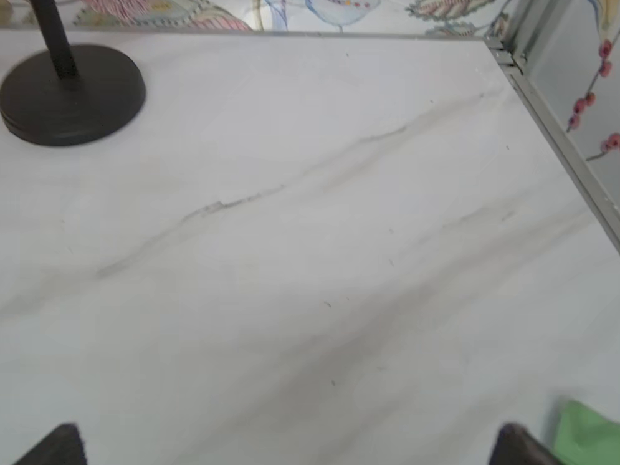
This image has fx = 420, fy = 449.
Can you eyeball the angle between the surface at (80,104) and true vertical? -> roughly 79°
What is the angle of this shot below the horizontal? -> roughly 53°
